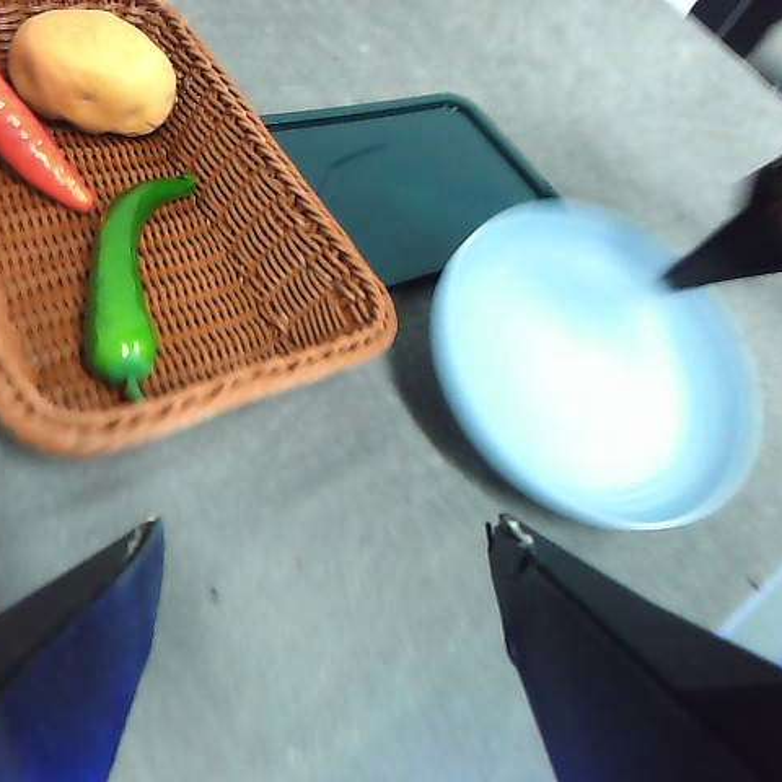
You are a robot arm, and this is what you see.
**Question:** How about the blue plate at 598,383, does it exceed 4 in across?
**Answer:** Yes

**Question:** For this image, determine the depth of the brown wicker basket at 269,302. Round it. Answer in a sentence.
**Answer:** Its depth is about 16 in.

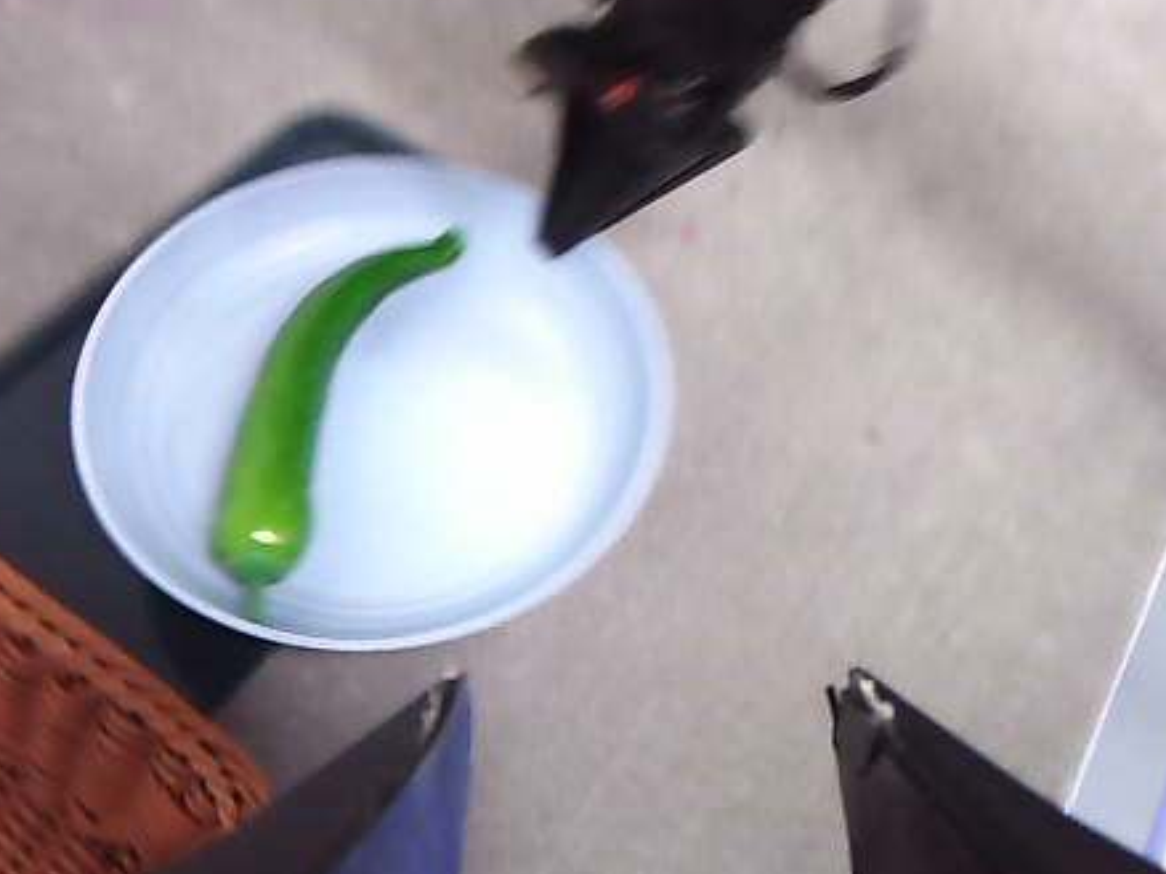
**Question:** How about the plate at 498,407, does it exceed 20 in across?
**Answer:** No

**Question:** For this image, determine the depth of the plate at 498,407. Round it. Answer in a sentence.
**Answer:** Its depth is about 19 in.

